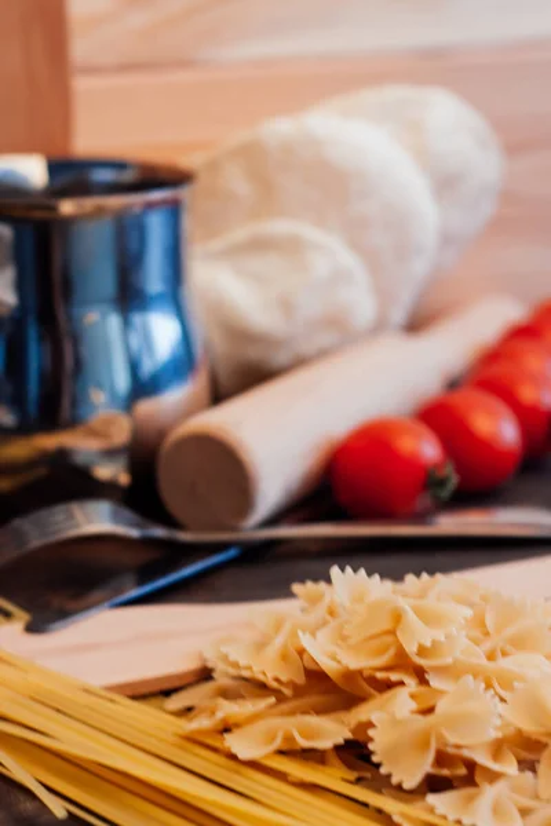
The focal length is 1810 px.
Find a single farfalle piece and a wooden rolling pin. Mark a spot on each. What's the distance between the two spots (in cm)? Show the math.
Single farfalle piece: pixel (285, 735), depth ≈ 50.4 cm
Wooden rolling pin: pixel (313, 417), depth ≈ 69.6 cm
Offset in the image plane ≈ 8.9 cm
Depth offset = 69.6 - 50.4 = 19.2 cm
Distance = √(offset in the image plane² + depth offset²) = √(8.9² + 19.2²) = 21.2 cm
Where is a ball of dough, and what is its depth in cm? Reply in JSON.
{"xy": [329, 198], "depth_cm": 77.8}
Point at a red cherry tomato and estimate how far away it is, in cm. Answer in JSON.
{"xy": [390, 470], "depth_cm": 68.2}
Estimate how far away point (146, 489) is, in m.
0.70
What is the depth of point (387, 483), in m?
0.68
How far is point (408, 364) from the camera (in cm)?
77.1
